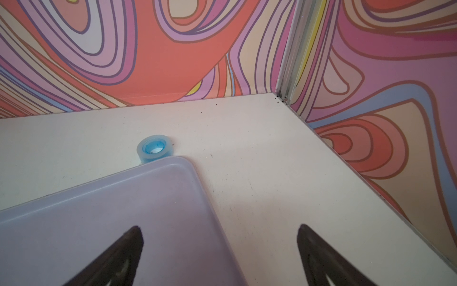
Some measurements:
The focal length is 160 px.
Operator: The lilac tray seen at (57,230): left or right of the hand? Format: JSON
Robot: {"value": "left"}
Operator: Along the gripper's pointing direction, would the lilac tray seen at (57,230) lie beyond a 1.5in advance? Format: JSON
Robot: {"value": true}
